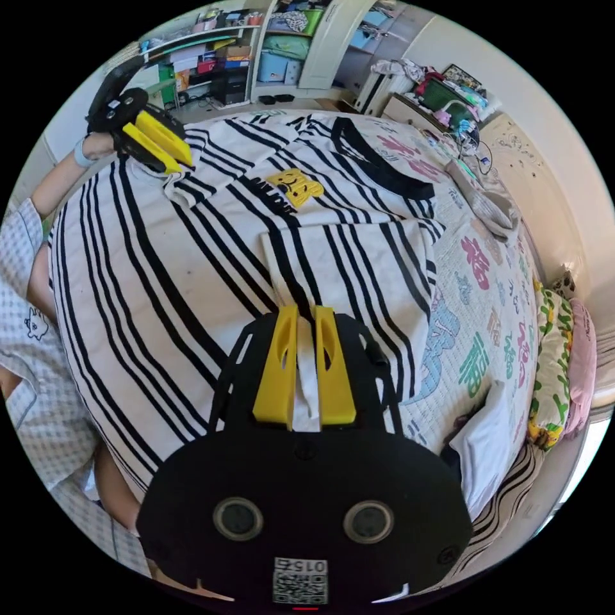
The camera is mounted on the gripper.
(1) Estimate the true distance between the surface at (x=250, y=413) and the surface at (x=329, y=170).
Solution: Roughly 33.2 cm
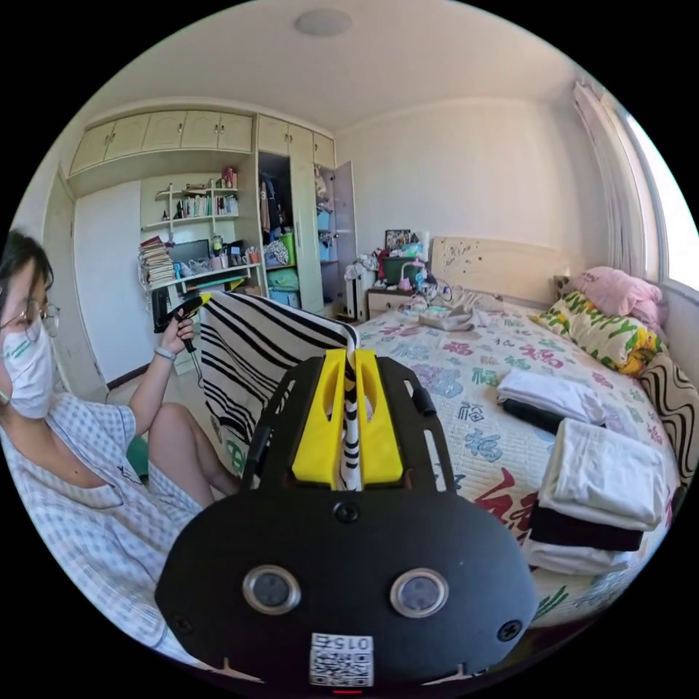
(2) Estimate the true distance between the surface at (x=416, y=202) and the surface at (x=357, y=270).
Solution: Roughly 113.7 cm
